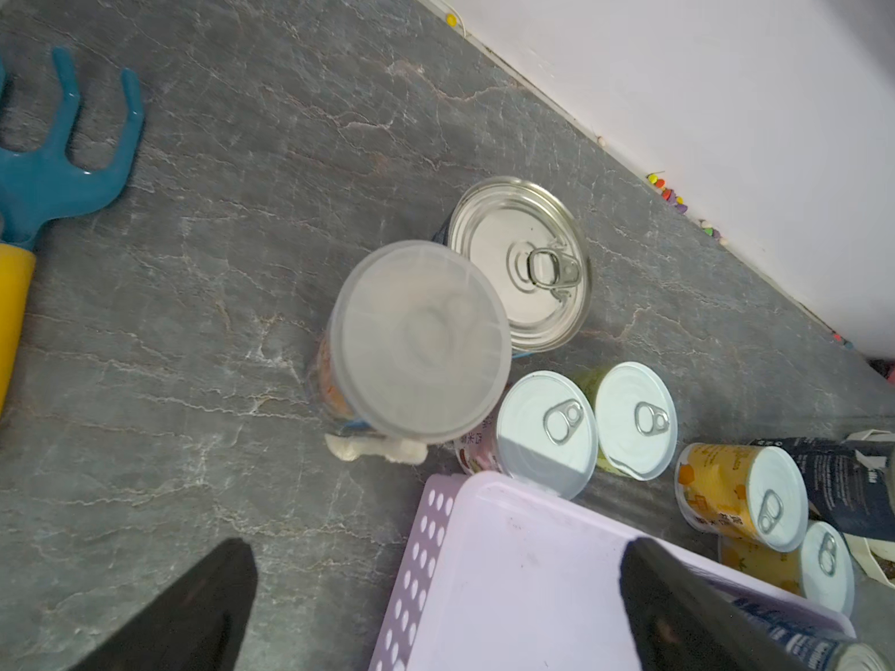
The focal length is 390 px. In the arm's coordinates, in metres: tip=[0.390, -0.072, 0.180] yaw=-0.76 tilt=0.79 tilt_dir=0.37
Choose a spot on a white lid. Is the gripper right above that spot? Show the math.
White lid: at (421, 333)
Spot straight below the gripper: (328, 484)
Error right in the image ~ 0.006 m
Error up in the image ~ 0.059 m
Image right, in the arm's axes = (cos(yaw), sin(yaw)) = (cos(-0.76), sin(-0.76)) = (0.725, -0.689)
Image up, in the arm's axes = (-sin(yaw), cos(yaw)) = (0.689, 0.725)
Move = error right * image right + error up * image up = 0.006 * (0.725, -0.689) + 0.059 * (0.689, 0.725) = (0.045, 0.039) m
New position = tip + move = (0.390, -0.072) + (0.045, 0.039) = (0.435, -0.033) m
Distance to move = sqrt(0.045**2 + 0.039**2) = 0.060 m
Lined up (within 0.02 m)? 0.060 >= 0.02, so no
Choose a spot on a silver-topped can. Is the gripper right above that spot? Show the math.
Silver-topped can: at (508, 225)
Spot straight below the gripper: (328, 484)
Error right in the image ~ 0.066 m
Error up in the image ~ 0.125 m
Image right, in the arm's axes = (cos(yaw), sin(yaw)) = (cos(-0.76), sin(-0.76)) = (0.725, -0.689)
Image up, in the arm's axes = (-sin(yaw), cos(yaw)) = (0.689, 0.725)
Move = error right * image right + error up * image up = 0.066 * (0.725, -0.689) + 0.125 * (0.689, 0.725) = (0.134, 0.045) m
New position = tip + move = (0.390, -0.072) + (0.134, 0.045) = (0.524, -0.027) m
Distance to move = sqrt(0.134**2 + 0.045**2) = 0.141 m
Lined up (within 0.02 m)? 0.141 >= 0.02, so no
